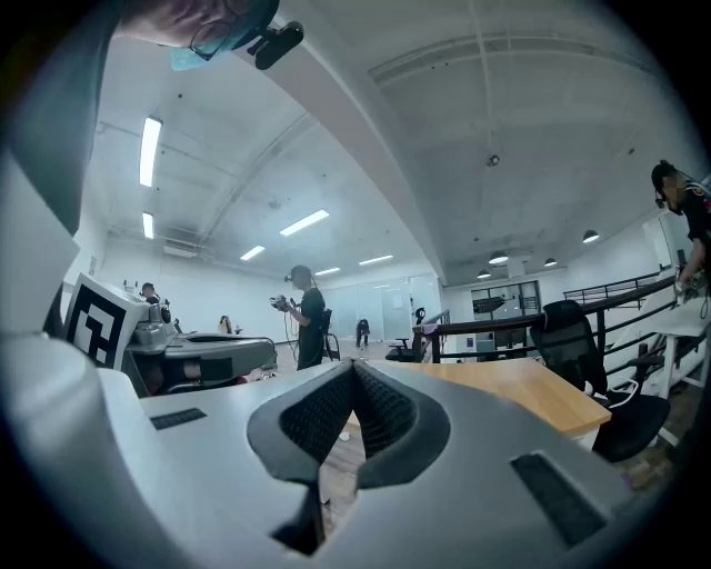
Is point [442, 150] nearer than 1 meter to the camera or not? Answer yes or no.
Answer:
no
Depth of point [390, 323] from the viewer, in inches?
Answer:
It's about 227.5 inches away.
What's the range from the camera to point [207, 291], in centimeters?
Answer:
Roughly 428.8 centimeters from the viewpoint.
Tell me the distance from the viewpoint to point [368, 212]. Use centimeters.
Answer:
Its depth is about 395.1 centimeters.
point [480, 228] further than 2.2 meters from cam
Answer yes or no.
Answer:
yes
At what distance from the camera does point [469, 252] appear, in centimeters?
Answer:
Somewhere near 499.4 centimeters.
